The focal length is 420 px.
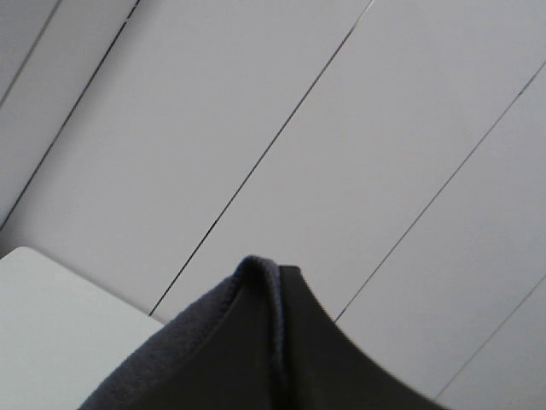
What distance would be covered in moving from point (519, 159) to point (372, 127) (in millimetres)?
387

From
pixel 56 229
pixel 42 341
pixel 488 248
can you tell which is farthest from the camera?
pixel 488 248

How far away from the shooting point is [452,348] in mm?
1182

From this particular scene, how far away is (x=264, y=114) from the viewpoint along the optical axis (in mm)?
975

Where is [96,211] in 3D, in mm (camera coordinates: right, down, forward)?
(-415, 59, 1007)

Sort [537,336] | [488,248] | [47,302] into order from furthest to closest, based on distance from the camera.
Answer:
[537,336] → [488,248] → [47,302]

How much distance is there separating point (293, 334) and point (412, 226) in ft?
3.469

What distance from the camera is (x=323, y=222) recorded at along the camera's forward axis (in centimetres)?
105.2

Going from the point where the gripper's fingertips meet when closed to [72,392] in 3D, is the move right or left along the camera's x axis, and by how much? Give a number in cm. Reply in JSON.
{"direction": "left", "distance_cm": 34.5}

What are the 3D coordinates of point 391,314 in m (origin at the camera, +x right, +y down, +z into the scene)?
(0.320, 0.343, 1.132)

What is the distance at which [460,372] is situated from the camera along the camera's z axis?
1.208 metres

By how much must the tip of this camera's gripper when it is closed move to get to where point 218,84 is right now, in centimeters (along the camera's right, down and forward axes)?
(-11.9, -26.2, 83.1)

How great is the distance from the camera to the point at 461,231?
1090mm

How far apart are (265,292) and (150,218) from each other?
96.7cm

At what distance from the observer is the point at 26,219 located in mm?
998

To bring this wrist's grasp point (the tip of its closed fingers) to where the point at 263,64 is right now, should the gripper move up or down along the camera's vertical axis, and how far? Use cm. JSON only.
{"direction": "up", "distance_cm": 30.5}

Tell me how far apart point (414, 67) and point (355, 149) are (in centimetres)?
22.5

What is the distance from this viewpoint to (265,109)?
97.2 cm

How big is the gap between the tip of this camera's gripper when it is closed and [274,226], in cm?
92.7

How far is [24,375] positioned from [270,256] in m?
0.561

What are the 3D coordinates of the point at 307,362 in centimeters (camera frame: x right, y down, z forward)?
(0.6, 3.0, 7.2)

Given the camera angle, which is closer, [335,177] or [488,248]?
[335,177]

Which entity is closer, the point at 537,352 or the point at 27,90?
the point at 27,90

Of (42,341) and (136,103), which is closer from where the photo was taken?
(42,341)

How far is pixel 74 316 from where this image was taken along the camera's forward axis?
2.943ft

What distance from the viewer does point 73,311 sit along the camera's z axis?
0.908 metres

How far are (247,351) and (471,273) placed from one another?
3.921ft
